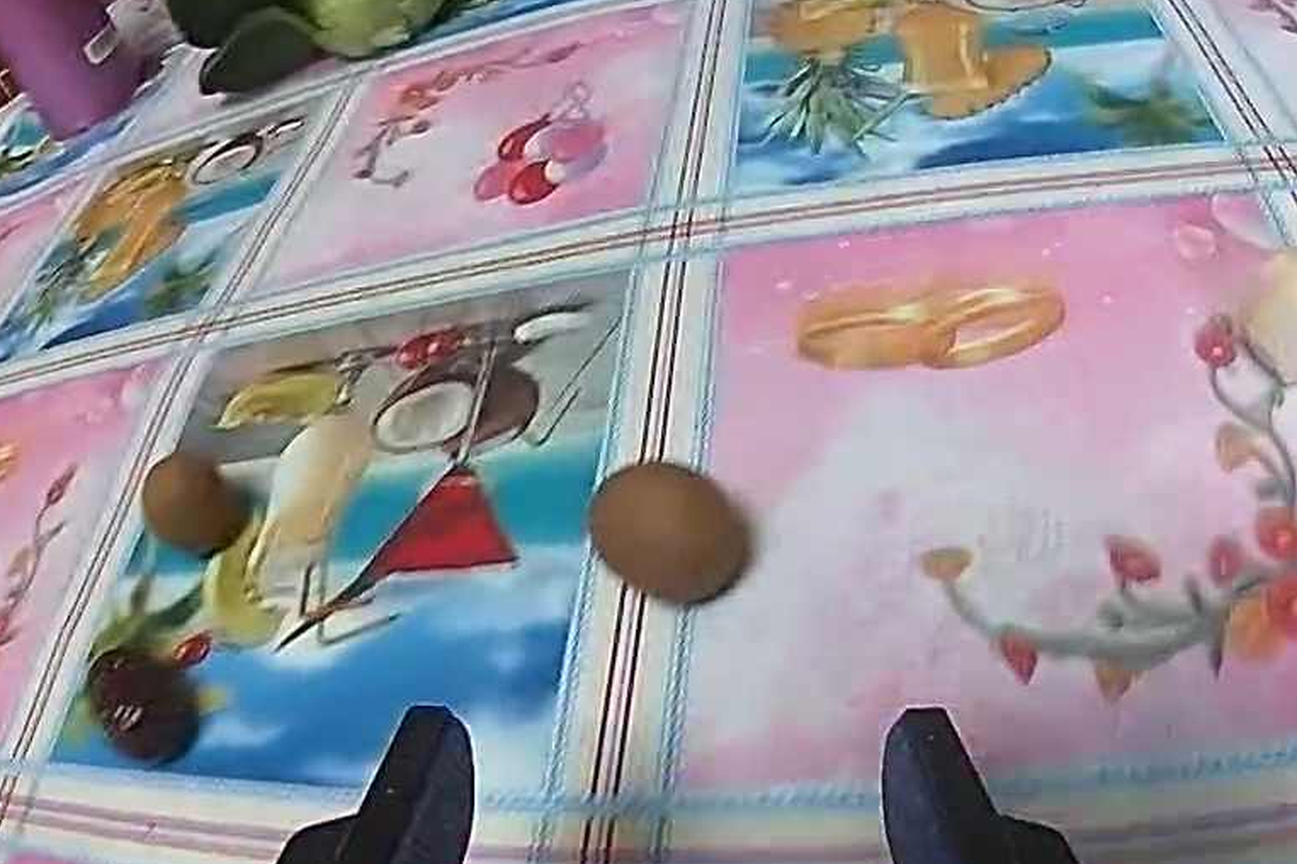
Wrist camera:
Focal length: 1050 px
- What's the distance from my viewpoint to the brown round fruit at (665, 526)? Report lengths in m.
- 0.17 meters
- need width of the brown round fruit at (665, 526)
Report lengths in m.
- 0.03 meters
